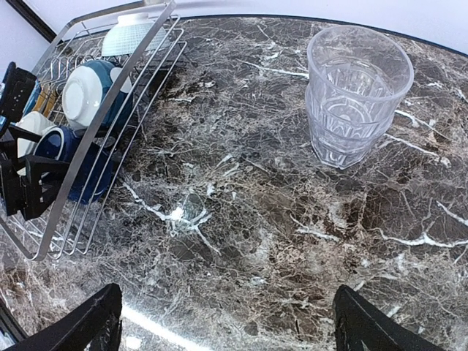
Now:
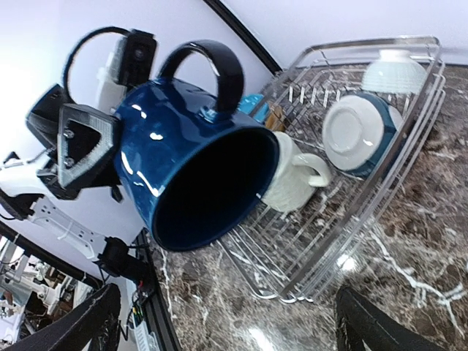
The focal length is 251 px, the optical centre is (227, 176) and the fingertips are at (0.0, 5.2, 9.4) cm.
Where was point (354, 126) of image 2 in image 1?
[79, 94]
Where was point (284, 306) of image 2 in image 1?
[75, 265]
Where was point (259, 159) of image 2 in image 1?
out of view
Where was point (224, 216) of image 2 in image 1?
out of view
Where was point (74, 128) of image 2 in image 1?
out of view
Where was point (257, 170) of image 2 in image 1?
out of view
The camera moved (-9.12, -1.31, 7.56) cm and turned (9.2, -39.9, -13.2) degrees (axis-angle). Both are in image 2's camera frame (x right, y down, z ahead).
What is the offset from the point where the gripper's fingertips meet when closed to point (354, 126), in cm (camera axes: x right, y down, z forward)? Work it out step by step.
In image 1: (79, 94)
Lens distortion: too large to triangulate
Depth ≈ 25.7 cm
Right of the camera ≈ 14.4 cm
Down from the camera ≈ -5.6 cm
From the fingertips = (right, down, depth) - fingertips = (14.4, -5.6, 25.7) - (0.0, 5.2, 9.4) = (14.4, -10.8, 16.3) cm
Between the fingers? no
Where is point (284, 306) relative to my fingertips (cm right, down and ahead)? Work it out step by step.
In image 1: (75, 265)
Lens distortion: too large to triangulate
Depth ≈ 30.9 cm
Right of the camera ≈ 8.0 cm
Down from the camera ≈ 18.1 cm
From the fingertips = (right, down, depth) - fingertips = (8.0, 18.1, 30.9) - (0.0, 5.2, 9.4) = (8.0, 12.9, 21.5) cm
Between the fingers? no
